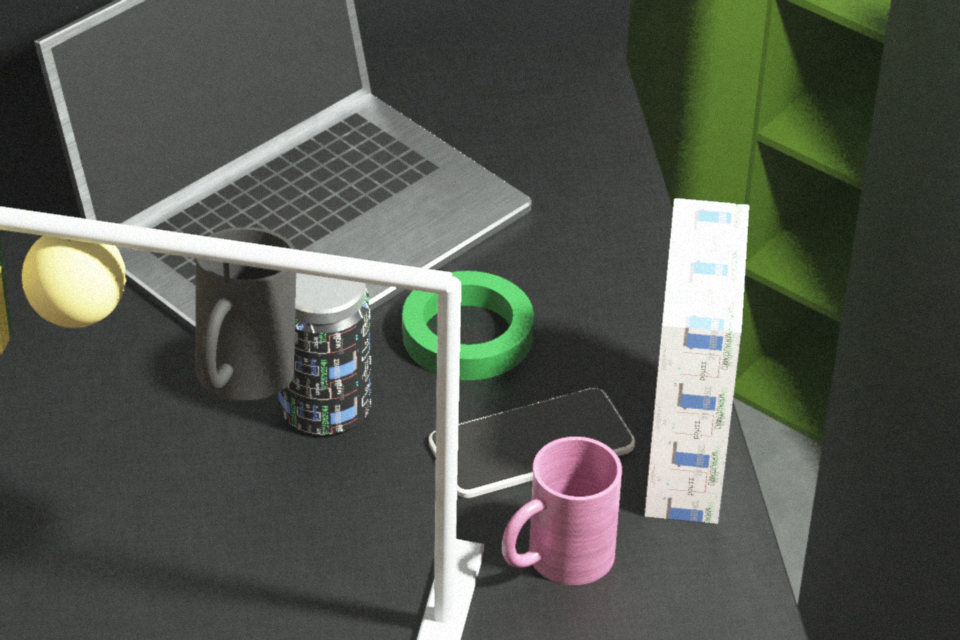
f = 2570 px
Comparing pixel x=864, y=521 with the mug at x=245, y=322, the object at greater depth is pixel x=864, y=521.
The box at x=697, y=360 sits 1.9 m from the camera.
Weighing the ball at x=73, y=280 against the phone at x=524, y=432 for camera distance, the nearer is the ball.
